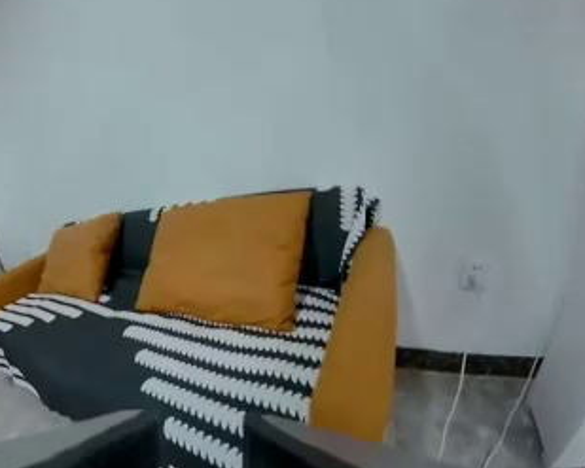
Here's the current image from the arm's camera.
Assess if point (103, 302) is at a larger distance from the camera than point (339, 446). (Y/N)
Y.
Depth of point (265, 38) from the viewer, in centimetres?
76.2
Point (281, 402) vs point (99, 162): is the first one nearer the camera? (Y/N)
Y.
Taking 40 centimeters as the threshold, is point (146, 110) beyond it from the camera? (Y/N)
Y.
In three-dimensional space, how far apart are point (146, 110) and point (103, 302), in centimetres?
72.1
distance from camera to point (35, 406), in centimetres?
76.5
